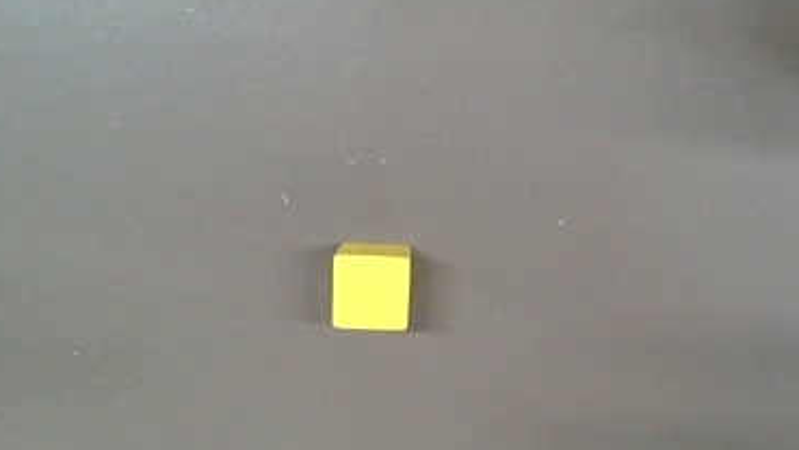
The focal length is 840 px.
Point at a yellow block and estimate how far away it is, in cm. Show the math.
Position in the image: (373, 275)
Endpoints: (369, 330), (374, 246)
Size in pixels = sqrt((374 - 369)**2 + (330 - 246)**2) = 84 px
Real size ~ 5.5 cm
Depth = focal length * real size / size in pixels = 840 * 5.5 / 84 = 55.0 cm
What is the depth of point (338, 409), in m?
0.61
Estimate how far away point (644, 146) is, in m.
0.58
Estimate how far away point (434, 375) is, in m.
0.61
